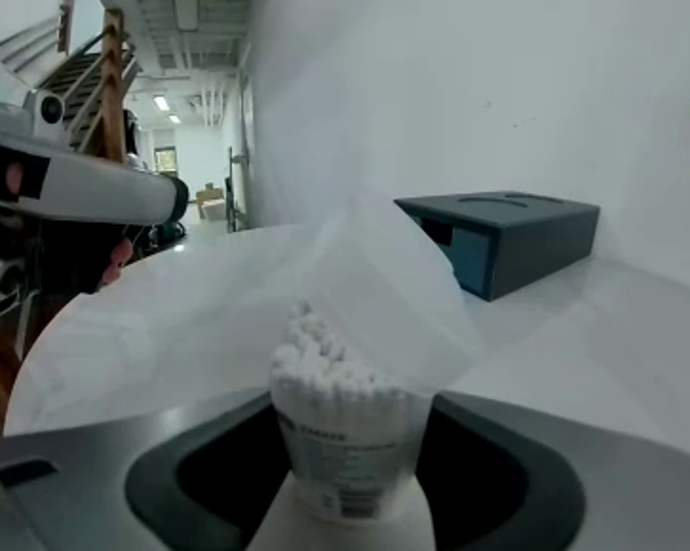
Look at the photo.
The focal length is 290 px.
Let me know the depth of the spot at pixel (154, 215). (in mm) 118 millimetres
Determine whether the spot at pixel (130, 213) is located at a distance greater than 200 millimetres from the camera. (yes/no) no
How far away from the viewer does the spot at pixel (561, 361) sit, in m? 0.160 metres
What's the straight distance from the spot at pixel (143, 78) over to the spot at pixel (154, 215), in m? 4.860 metres
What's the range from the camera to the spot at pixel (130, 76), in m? 2.396 metres
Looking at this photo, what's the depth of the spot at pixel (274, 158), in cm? 191.1 centimetres
